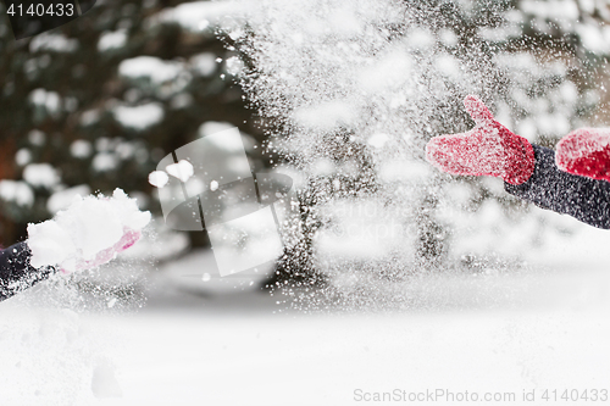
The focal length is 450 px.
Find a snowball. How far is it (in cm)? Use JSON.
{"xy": [84, 229], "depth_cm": 84.1}
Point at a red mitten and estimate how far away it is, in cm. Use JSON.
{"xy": [483, 149], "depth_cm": 76.8}
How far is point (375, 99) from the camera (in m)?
1.06
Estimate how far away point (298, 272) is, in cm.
105.4
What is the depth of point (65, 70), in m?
1.13
